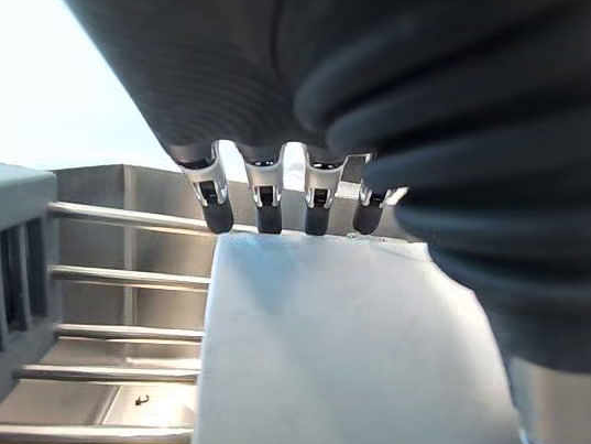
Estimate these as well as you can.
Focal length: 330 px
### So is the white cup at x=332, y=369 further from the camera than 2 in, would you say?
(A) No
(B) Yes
(B) Yes

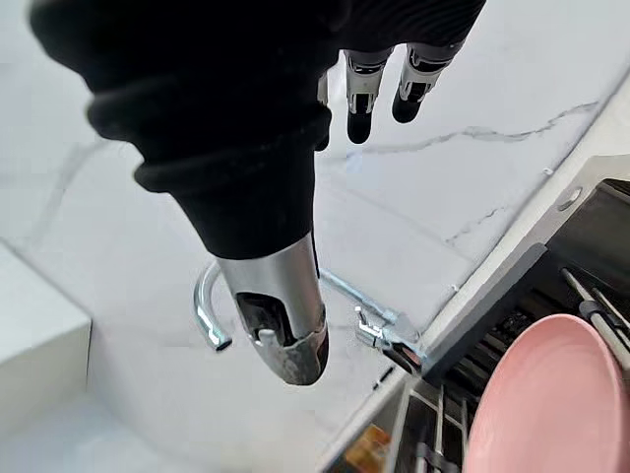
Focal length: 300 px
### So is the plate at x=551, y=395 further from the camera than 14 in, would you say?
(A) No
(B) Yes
(A) No

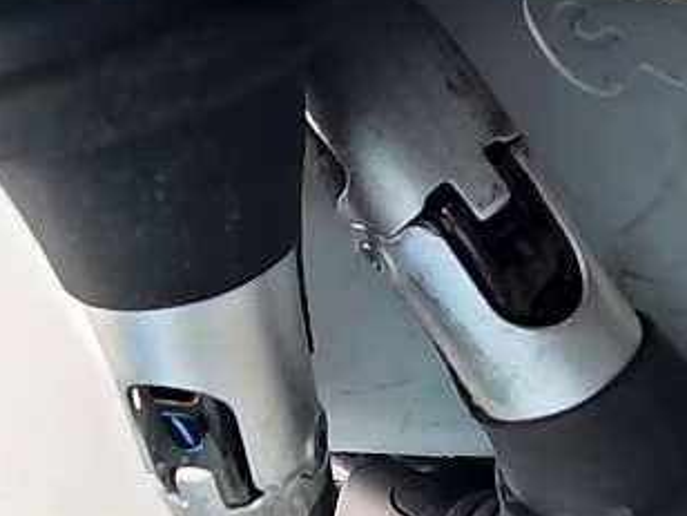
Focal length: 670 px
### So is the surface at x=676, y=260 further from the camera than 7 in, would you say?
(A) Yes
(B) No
(B) No

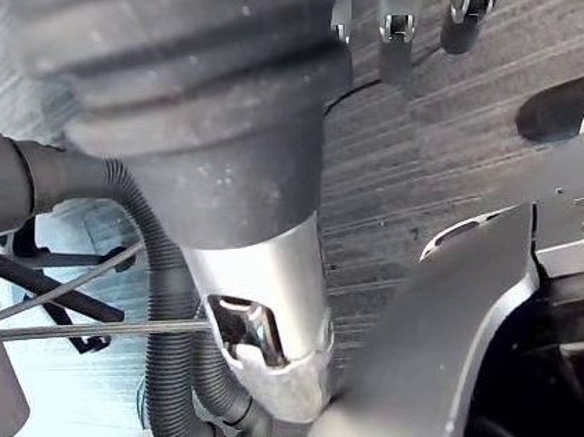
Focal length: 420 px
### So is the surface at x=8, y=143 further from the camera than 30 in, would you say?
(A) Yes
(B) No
(B) No

